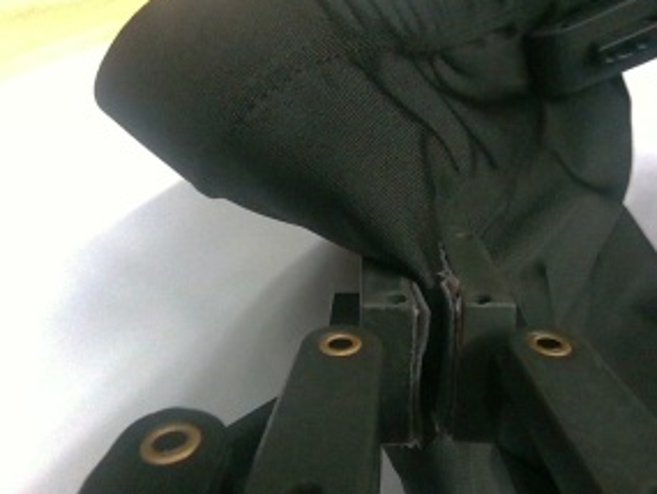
> What's the depth to the surface at column 155, row 130? No need to be exact. Say it as you would aloud.
Ten centimetres.
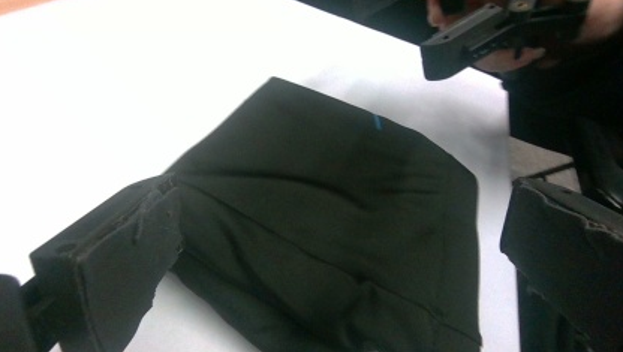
> What's the depth to the surface at column 265, row 318? No need to be exact. Say it as you would aloud.
Seventeen centimetres.
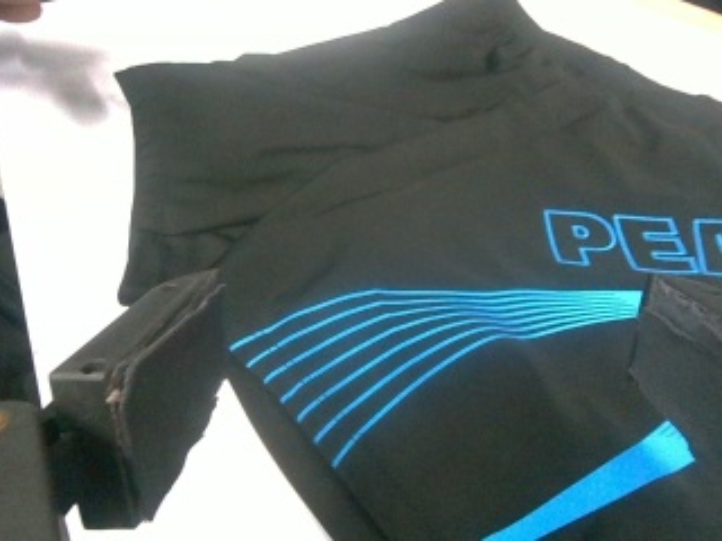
> What's the depth to the surface at column 314, row 379? No need to be exact. Say it as you would aloud.
Eighteen centimetres.
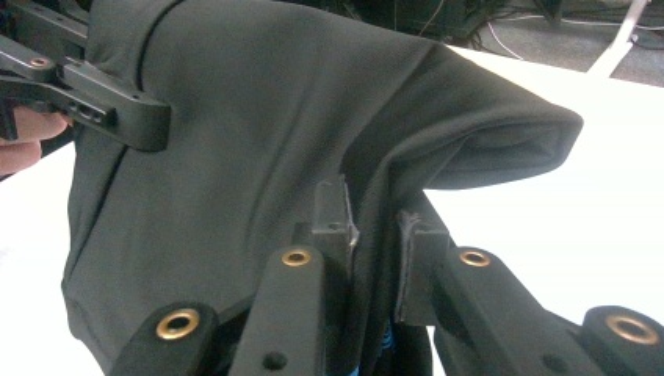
> What's the depth to the surface at column 440, row 74? No need to be exact. Say it as you would aloud.
Ten centimetres.
